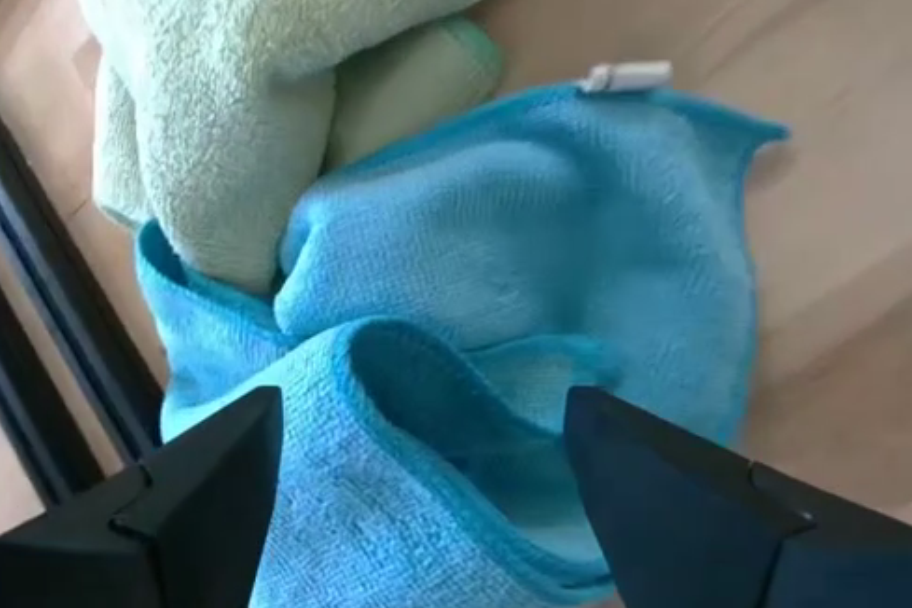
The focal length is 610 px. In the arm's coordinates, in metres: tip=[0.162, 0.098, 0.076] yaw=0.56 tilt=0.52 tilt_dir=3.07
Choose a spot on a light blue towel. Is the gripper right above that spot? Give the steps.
Light blue towel: pixel (526, 325)
Spot straight below the gripper: (513, 368)
Gap right in the picture ≈ 0.002 m
Gap up in the picture ≈ 0.011 m
Picture right, in the arm's axes = (cos(yaw), sin(yaw)) = (cos(0.56), sin(0.56)) = (0.847, 0.531)
Picture up, in the arm's axes = (-sin(yaw), cos(yaw)) = (-0.531, 0.847)
Move = gap right × picture right + gap up × picture up = 0.002 × (0.847, 0.531) + 0.011 × (-0.531, 0.847) = (-0.004, 0.010) m
Target = tip + move = (0.162, 0.098) + (-0.004, 0.010) = (0.158, 0.108) m
Distance to move = √((-0.004)² + 0.010²) = 0.011 m
Lined up (within 0.02 m)? 0.011 < 0.02, so yes
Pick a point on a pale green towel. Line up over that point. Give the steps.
Pale green towel: pixel (245, 99)
Spot straight below the gripper: (513, 368)
Gap right in the picture ≈ -0.069 m
Gap up in the picture ≈ 0.075 m
Picture right, in the arm's axes = (cos(yaw), sin(yaw)) = (cos(0.56), sin(0.56)) = (0.847, 0.531)
Picture up, in the arm's axes = (-sin(yaw), cos(yaw)) = (-0.531, 0.847)
Move = gap right × picture right + gap up × picture up = -0.069 × (0.847, 0.531) + 0.075 × (-0.531, 0.847) = (-0.098, 0.027) m
Target = tip + move = (0.162, 0.098) + (-0.098, 0.027) = (0.064, 0.125) m
Distance to move = √((-0.098)² + 0.027²) = 0.102 m
Lined up before moving (within 0.02 m)? 0.102 ≥ 0.02, so no
